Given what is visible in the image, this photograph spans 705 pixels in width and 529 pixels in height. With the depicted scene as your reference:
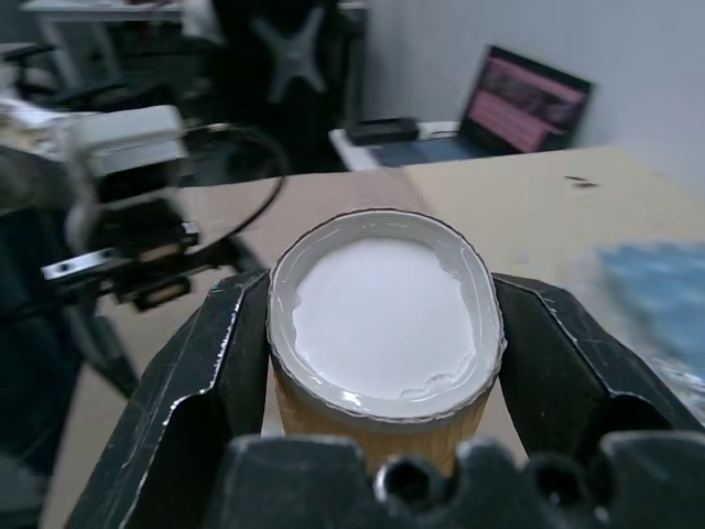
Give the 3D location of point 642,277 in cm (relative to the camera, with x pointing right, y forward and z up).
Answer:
(28.9, 42.0, -1.3)

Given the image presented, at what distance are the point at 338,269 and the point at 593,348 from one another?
0.178ft

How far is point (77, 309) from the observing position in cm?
22.4

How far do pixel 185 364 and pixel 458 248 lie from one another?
0.064 metres

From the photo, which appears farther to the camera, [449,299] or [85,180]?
[85,180]

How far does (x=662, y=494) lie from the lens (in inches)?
1.94

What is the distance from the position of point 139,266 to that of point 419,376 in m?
0.196

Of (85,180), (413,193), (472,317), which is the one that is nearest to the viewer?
(472,317)

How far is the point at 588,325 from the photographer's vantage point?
0.225 feet

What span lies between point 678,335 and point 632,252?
10.9 cm

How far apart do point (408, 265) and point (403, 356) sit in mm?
23

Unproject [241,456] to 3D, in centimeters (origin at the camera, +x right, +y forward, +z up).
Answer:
(-1.3, 5.4, -2.4)

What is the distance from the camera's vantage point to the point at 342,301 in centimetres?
9.5

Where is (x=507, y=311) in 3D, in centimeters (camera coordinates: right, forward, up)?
(3.3, 8.9, -1.0)

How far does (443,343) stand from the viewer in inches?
3.44

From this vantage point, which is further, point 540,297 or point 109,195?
point 109,195

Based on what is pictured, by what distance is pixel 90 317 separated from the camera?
0.226 metres

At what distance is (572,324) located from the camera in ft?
0.225

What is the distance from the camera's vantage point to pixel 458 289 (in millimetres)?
96

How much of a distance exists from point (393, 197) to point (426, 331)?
0.514m

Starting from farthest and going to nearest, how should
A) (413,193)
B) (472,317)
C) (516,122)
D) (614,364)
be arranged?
(516,122) → (413,193) → (472,317) → (614,364)

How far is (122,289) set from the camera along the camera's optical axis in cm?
23.6
